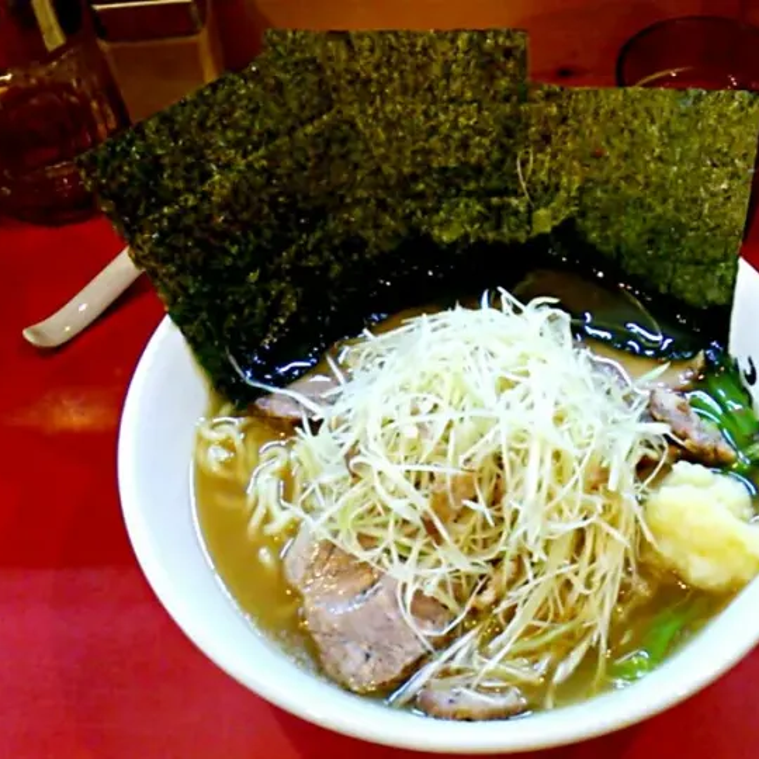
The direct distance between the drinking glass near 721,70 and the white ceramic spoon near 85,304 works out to 270 millimetres.
